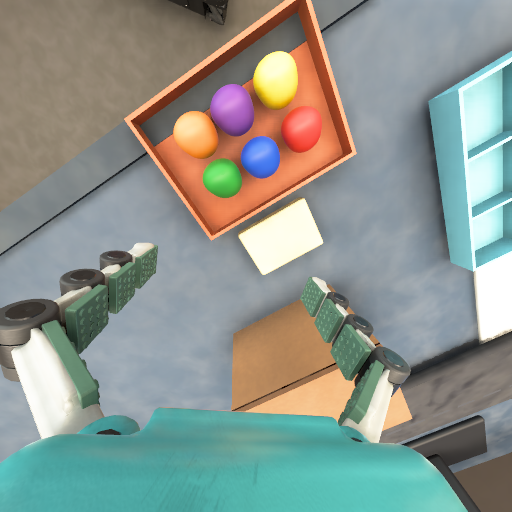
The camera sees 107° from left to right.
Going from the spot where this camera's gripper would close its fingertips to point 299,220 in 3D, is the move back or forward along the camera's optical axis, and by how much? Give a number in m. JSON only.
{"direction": "forward", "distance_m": 0.037}

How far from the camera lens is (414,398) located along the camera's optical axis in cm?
30.6

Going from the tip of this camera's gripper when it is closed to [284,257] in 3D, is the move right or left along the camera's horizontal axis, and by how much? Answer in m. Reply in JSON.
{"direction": "right", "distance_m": 0.046}

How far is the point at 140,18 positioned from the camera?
644 millimetres

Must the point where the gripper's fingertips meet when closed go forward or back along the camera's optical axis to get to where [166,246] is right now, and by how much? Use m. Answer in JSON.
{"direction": "forward", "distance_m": 0.049}

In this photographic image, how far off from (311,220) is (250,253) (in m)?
0.07

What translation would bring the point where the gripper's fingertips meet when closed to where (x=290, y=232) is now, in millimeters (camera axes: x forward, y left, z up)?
(41, -50, 38)

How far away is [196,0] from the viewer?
1.863ft

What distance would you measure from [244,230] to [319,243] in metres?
0.08

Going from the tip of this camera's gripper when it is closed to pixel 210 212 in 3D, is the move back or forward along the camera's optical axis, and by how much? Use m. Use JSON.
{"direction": "forward", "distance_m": 0.037}

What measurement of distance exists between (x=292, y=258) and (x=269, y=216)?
51 millimetres

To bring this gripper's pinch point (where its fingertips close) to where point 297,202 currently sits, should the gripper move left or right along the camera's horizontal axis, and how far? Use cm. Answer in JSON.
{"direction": "right", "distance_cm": 5.5}

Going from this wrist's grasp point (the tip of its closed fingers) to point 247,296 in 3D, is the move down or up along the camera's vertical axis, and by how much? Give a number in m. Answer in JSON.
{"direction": "down", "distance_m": 0.035}

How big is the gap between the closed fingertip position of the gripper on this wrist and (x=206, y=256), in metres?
0.07

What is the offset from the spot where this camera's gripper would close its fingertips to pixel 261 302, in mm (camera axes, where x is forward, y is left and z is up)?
(88, -22, -44)

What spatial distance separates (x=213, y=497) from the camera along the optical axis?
28mm

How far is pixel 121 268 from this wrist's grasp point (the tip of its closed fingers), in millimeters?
74

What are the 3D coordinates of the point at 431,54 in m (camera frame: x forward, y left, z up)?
(0.156, -0.145, 0.166)

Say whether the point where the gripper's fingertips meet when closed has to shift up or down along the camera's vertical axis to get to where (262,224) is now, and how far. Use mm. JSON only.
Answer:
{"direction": "up", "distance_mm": 45}

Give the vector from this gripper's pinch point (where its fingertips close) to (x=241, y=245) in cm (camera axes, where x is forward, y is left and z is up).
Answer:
(5.6, 0.0, 2.6)
